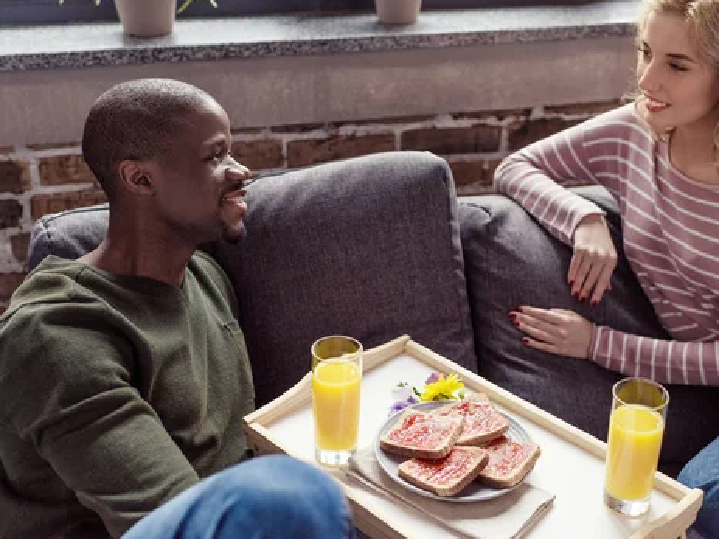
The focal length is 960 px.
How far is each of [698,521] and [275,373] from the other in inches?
29.3

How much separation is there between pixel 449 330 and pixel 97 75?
887mm

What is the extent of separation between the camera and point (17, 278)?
2.12 meters

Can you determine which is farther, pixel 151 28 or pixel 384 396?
pixel 151 28

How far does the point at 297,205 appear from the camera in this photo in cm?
169

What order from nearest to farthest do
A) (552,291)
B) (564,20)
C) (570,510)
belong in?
(570,510)
(552,291)
(564,20)

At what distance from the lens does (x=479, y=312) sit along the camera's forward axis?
1812mm

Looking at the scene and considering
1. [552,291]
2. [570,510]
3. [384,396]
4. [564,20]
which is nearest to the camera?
[570,510]

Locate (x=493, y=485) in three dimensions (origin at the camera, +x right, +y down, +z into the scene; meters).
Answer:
(0.17, 0.28, 1.22)

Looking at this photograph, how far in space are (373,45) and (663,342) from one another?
88cm

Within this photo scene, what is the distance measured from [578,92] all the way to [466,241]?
0.63 m

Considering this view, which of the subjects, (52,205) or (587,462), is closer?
(587,462)

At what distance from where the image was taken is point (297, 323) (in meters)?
1.66

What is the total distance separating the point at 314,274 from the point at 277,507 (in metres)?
1.05

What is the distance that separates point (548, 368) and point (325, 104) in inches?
30.4

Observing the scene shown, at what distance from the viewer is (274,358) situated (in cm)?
166

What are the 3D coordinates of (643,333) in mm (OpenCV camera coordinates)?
(538, 121, 1788)

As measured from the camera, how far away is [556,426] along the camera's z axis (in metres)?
1.37

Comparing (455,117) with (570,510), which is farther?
(455,117)

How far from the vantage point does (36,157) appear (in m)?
2.02

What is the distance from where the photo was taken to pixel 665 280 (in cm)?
176

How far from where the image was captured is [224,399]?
149 centimetres

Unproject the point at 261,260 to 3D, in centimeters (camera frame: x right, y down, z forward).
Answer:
(-17, -2, 166)
